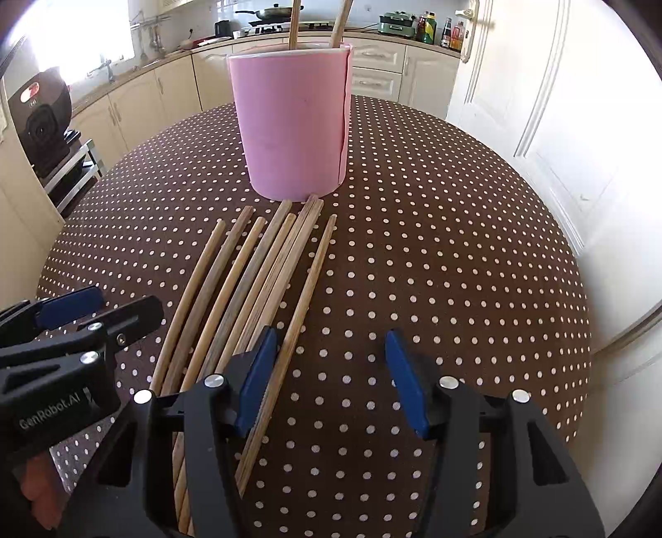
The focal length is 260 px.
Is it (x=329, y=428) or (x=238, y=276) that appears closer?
(x=329, y=428)

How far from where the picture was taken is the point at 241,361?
88mm

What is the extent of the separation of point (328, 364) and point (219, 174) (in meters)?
0.18

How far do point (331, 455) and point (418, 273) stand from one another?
11.0 cm

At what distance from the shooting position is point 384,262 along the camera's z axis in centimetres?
15.0

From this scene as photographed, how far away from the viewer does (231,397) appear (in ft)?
0.23

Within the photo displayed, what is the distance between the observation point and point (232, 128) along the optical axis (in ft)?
0.85

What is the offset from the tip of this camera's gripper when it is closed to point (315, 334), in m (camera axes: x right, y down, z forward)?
(-0.009, -0.004, -0.005)

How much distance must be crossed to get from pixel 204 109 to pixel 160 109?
0.52 meters

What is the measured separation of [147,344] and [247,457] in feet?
0.27

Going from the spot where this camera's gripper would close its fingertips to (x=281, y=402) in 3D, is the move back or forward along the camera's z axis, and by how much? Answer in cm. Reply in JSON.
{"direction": "back", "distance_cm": 2.5}

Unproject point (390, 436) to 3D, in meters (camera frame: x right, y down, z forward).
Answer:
(0.027, 0.075, 0.095)

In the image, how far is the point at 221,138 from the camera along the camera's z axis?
24.6cm

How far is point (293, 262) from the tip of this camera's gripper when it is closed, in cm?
4.8

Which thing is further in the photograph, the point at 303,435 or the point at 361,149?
the point at 361,149

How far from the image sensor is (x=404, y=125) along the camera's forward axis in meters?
0.27

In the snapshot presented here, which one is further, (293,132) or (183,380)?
(293,132)

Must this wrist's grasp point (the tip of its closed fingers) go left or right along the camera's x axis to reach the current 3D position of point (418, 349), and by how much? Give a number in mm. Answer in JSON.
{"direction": "right", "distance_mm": 43}

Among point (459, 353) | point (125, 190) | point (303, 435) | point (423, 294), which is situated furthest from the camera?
point (125, 190)

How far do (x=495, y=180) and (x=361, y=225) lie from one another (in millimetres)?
170

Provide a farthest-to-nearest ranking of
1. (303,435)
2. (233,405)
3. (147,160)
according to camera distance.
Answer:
(147,160) → (303,435) → (233,405)

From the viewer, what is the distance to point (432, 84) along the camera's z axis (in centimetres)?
121.4

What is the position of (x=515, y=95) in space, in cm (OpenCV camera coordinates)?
(36.7, -34.5, 31.6)

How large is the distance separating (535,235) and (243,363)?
23.8 cm

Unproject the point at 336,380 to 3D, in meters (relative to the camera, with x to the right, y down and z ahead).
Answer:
(0.003, 0.051, 0.111)

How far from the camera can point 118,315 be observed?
81mm

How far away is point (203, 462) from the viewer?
0.138 ft
